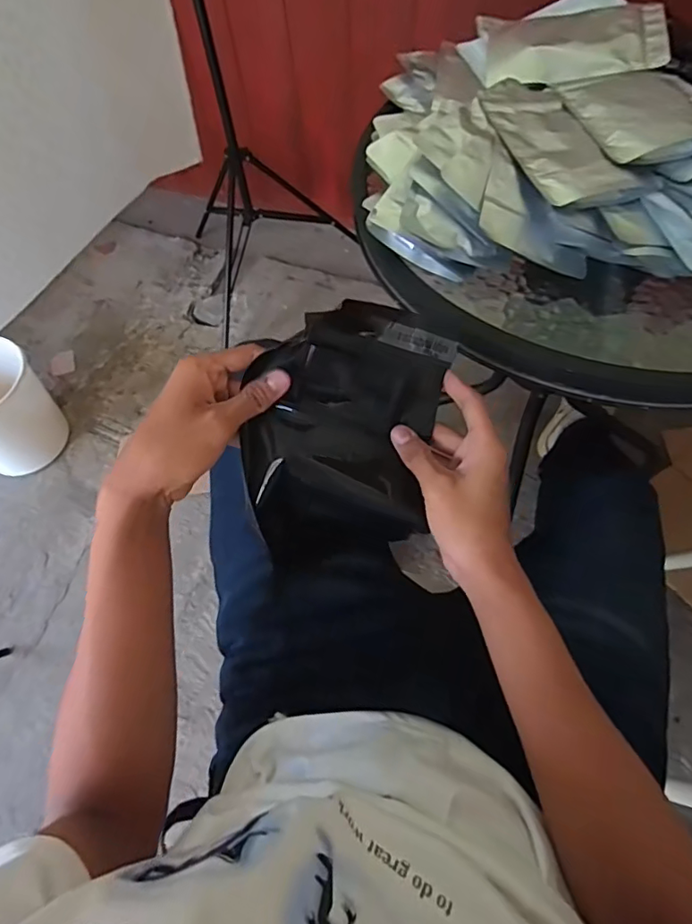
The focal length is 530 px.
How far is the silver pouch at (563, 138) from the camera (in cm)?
54.5
